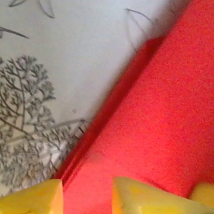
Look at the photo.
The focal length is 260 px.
- The paper located at x=199, y=89 is to the right of the end effector, true? Write 1 for yes and 0 for no.
- 1
- by how far is the paper located at x=199, y=89 above or below the gripper axis in the wrist cam image
- Up 17 mm.
- The paper located at x=199, y=89 — how far ahead of the fingertips along the approach axis?
- 51 mm.
